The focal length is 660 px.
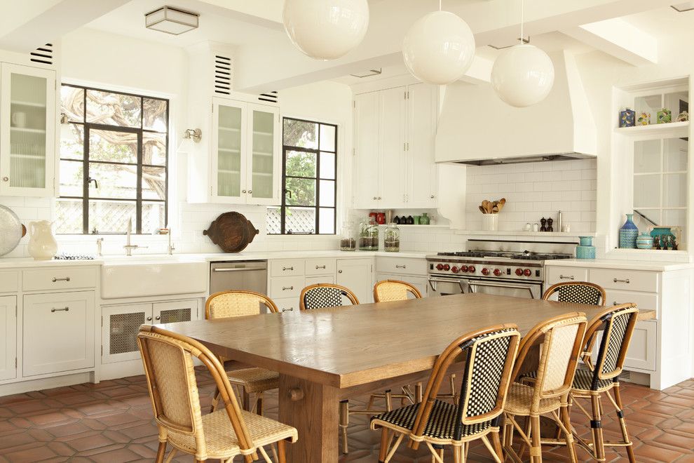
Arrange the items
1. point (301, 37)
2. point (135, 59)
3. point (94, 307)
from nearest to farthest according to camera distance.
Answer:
point (301, 37) → point (94, 307) → point (135, 59)

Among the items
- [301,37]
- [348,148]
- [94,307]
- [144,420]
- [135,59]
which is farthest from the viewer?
[348,148]

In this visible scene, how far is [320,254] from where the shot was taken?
273 inches

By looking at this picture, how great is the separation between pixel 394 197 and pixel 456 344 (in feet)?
16.7

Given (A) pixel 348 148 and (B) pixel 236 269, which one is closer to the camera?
(B) pixel 236 269

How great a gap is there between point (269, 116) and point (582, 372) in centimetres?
426

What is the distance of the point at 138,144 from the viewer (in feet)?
20.8

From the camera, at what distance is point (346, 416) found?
385 cm

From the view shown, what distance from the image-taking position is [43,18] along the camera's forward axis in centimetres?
436

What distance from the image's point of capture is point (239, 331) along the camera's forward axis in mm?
3100

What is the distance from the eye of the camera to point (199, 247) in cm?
660

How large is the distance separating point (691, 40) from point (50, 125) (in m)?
5.40

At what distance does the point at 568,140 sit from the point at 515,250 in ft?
4.51

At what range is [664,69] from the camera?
5.83m

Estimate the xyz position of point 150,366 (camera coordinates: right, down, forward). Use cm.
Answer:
(-78, 53, 261)

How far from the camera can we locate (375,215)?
809 cm

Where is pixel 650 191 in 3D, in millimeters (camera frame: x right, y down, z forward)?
(2856, -380, 6211)

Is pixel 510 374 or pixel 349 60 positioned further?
pixel 349 60

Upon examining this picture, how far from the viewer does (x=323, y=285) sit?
4336 millimetres

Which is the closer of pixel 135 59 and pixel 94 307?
pixel 94 307

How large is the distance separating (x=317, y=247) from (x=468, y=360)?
5263 millimetres

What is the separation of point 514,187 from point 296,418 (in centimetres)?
491

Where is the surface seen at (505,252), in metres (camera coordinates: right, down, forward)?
(1.63, 0.22, 6.80)
